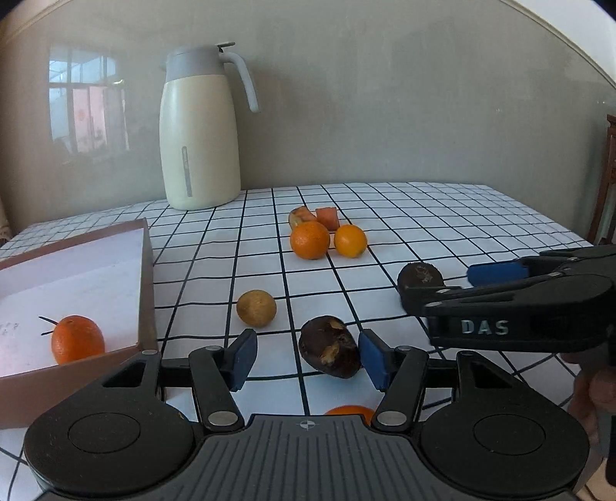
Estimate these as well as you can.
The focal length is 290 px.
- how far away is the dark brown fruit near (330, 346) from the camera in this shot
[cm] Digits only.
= 13.6
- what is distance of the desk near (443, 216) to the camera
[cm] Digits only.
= 40.4
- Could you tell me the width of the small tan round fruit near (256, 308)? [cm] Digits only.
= 2.8
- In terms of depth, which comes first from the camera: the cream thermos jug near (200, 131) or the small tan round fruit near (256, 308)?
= small tan round fruit
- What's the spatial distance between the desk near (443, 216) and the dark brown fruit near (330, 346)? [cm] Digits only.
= 35.2
